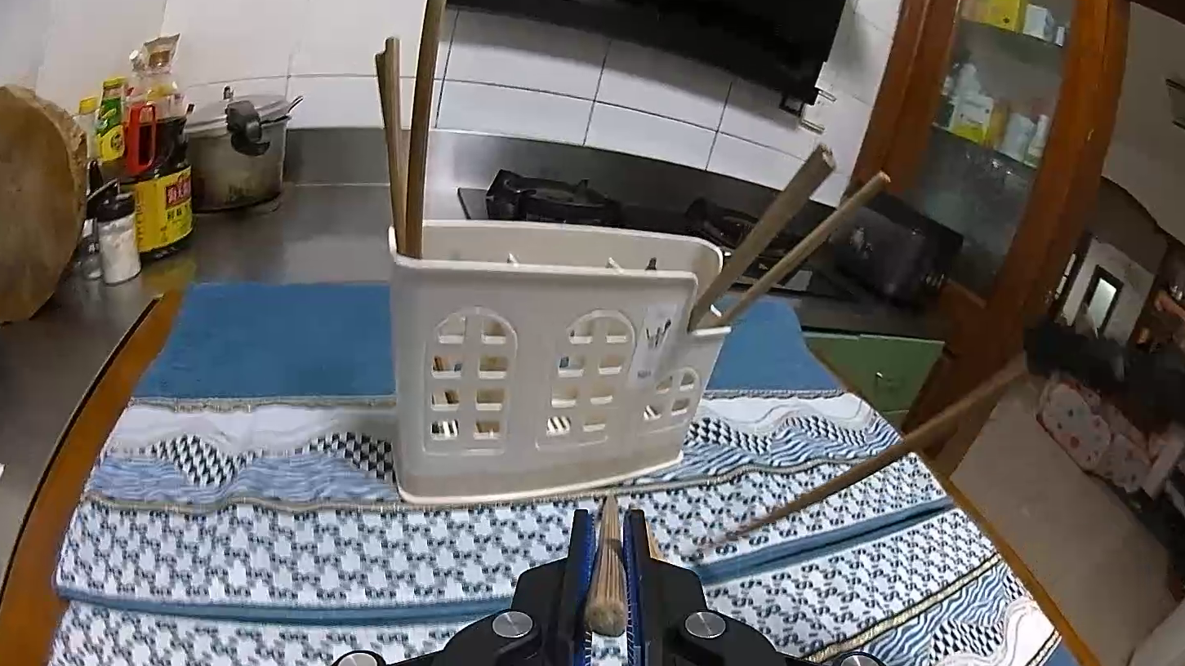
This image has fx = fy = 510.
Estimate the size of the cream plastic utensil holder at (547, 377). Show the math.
Actual span ≈ 15.8 cm
Edges: (554, 225), (564, 493)
Apparent span = √((564 - 554)² + (493 - 225)²) = 268 px
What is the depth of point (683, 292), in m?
0.251
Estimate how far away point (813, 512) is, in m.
0.332
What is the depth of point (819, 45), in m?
0.935
